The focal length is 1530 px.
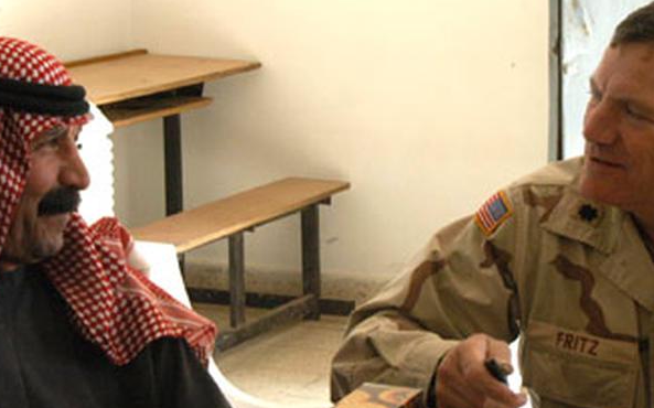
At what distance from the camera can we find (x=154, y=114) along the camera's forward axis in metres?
5.38

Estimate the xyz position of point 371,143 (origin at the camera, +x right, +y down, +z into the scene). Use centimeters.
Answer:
(17, -23, 573)

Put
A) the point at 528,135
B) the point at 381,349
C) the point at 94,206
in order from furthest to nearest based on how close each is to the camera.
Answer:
the point at 528,135, the point at 94,206, the point at 381,349

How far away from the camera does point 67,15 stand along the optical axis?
5.67m

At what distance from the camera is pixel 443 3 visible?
5508 millimetres

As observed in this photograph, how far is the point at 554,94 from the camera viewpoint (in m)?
4.77

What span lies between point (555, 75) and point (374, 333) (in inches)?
101

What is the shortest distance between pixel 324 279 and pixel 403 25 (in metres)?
1.03

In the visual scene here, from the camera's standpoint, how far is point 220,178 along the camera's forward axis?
6027 millimetres

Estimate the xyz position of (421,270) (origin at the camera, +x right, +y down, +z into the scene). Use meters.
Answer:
(0.15, 0.10, 2.38)

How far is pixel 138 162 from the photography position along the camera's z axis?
20.0 feet

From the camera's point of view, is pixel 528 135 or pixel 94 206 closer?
pixel 94 206

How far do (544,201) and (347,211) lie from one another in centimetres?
342

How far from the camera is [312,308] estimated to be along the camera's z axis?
5804 mm

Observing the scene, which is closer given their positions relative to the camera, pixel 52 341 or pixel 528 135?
pixel 52 341

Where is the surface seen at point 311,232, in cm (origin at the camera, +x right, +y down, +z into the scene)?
(-6, 11, 577)

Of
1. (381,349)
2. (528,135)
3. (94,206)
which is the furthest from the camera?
(528,135)

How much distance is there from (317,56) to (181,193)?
767 millimetres

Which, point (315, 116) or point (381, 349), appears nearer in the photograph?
point (381, 349)

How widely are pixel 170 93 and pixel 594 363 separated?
362 centimetres

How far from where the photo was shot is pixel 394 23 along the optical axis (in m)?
5.60

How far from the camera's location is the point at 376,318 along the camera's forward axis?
92.6 inches

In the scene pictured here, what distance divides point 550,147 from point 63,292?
8.96 feet
